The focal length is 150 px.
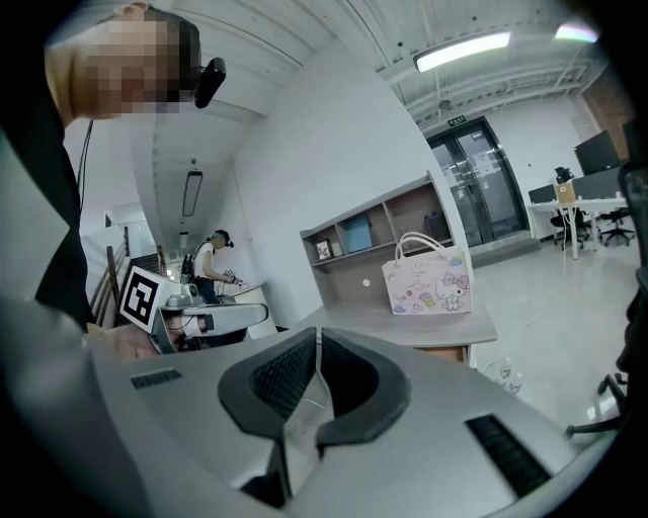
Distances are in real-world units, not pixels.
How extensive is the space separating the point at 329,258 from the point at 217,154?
7.226 ft

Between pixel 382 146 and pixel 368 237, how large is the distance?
55.6cm

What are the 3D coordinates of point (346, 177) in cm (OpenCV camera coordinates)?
(15.0, -51.5, 93.7)

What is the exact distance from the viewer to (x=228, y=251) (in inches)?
93.54

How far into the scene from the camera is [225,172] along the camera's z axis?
205.7 centimetres

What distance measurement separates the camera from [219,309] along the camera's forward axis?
16.4 centimetres

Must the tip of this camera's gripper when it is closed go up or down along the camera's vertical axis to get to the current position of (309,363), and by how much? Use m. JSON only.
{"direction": "down", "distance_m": 0.023}

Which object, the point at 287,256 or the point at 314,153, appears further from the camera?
the point at 287,256

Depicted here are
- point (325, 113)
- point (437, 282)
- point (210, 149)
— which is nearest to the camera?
point (437, 282)

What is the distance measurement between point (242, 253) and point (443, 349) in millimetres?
2321

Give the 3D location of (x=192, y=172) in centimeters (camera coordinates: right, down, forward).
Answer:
(-159.1, -101.2, 138.1)

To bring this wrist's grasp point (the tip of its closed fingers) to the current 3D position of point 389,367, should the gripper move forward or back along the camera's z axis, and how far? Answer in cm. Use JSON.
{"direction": "back", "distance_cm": 4.7}

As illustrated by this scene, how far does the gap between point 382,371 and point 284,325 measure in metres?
1.925

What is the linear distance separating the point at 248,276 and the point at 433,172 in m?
2.294

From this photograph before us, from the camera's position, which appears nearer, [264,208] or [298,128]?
[298,128]

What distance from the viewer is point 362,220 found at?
0.919 metres

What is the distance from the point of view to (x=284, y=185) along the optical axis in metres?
1.302

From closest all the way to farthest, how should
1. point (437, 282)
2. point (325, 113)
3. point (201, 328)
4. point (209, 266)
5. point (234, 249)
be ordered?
point (201, 328), point (437, 282), point (325, 113), point (209, 266), point (234, 249)

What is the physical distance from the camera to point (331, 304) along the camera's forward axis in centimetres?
115.5

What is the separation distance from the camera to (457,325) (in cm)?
42.0

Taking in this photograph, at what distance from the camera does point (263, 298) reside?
61.06 inches

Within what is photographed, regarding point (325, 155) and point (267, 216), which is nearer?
point (325, 155)

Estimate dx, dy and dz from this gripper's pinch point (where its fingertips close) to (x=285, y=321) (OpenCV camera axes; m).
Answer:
(-0.454, 0.725, 1.596)

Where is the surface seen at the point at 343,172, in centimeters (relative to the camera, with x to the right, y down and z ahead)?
(13.2, -55.5, 94.2)

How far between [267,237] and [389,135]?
1410mm

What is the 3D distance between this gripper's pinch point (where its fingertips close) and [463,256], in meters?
0.604

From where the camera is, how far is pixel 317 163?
1.046m
